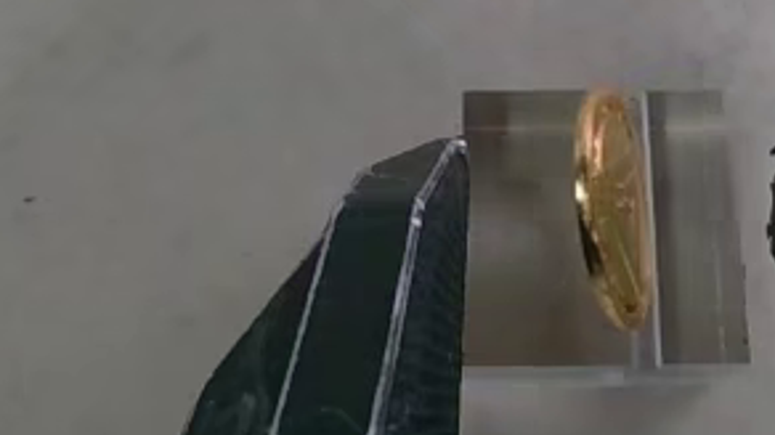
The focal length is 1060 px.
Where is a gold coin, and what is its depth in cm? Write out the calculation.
Location: (614, 205)
Opposite edges: (601, 90), (625, 331)
Size in pixels = sqrt((625 - 601)^2 + (331 - 90)^2) = 242 px
Physical size: about 2.5 cm
Depth = focal length * physical size / size in pixels = 1060 * 2.5 / 242 = 11.0 cm
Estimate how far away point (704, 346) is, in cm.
10.9
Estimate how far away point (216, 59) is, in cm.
12.7
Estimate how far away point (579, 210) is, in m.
0.106
